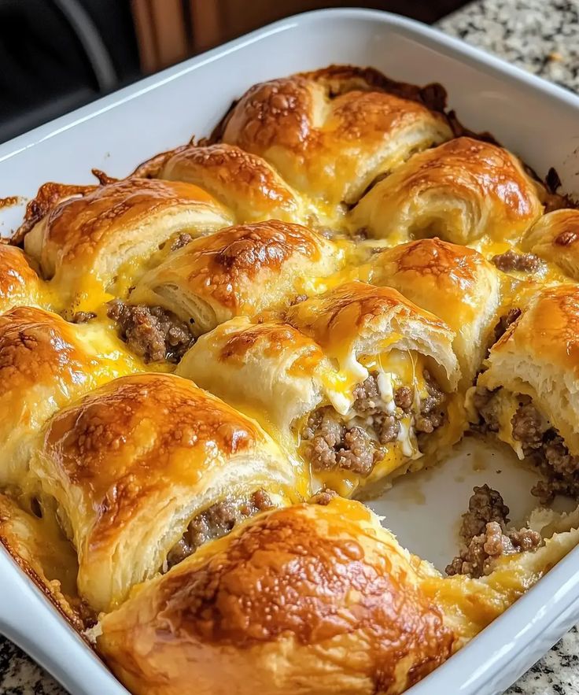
How far from the camera would you say the surface at column 250, row 457 is? Round it. -> Roughly 33 cm from the viewpoint.
Of the golden brown crescent roll near column 341, row 382 and the surface at column 492, row 208, which is a longer way from the camera? -> That's the surface at column 492, row 208.
Tell me which of the surface at column 273, row 479 and the surface at column 233, row 59 is more distant from the lens. -> The surface at column 233, row 59, it's more distant.
Give me the depth of the cooked ground beef near column 378, row 423. Round it. -> Roughly 36 cm from the viewpoint.
Estimate the distance that separates the surface at column 233, row 59 and the golden brown crescent roll near column 341, row 382. Round it. -> Roughly 16 cm.
